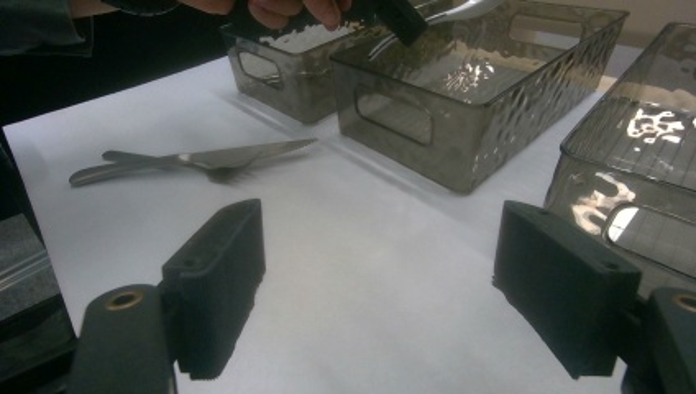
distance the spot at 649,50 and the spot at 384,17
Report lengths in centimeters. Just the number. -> 22.0
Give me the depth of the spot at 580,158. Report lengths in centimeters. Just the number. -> 18.0
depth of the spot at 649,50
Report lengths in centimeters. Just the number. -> 29.1
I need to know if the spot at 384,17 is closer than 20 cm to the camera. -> no
